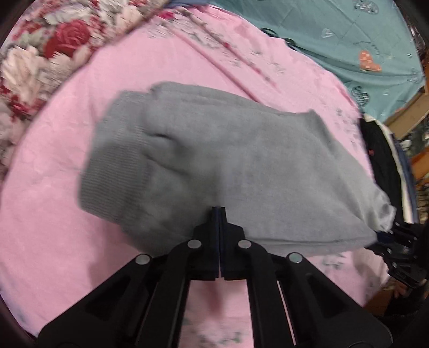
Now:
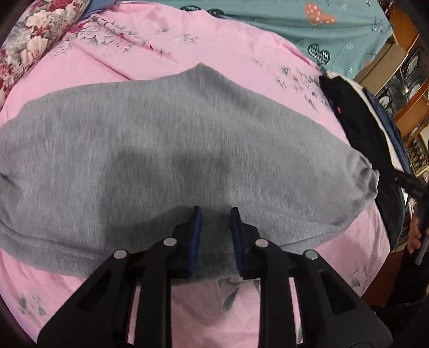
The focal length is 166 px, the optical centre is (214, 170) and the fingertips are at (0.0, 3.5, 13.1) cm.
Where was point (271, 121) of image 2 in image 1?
[342, 162]
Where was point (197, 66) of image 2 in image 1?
[310, 111]
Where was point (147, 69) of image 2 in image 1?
[260, 91]
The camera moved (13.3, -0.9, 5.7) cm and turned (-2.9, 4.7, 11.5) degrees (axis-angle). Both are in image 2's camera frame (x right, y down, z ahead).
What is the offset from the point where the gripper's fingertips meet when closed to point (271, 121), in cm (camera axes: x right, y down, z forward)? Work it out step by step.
Same point in image 1: (342, 162)
Lens distortion: too large to triangulate
Estimated depth ≈ 19.7 cm
Right of the camera ≈ 7.3 cm
Down from the camera ≈ -6.3 cm
From the fingertips = (right, down, depth) − fingertips = (7.3, -6.3, 19.7) − (0.0, 3.5, 13.1) = (7.3, -9.8, 6.6) cm
Would the fingertips close on that exact spot? no
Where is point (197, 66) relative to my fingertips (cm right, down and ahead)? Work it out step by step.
Same point in image 1: (310, 111)
Lens distortion: too large to triangulate
Estimated depth ≈ 17.3 cm
Right of the camera ≈ -2.1 cm
Down from the camera ≈ -12.7 cm
From the fingertips = (right, down, depth) − fingertips = (-2.1, -12.7, 17.3) − (0.0, 3.5, 13.1) = (-2.1, -16.2, 4.2) cm
Would the fingertips close on that exact spot? no
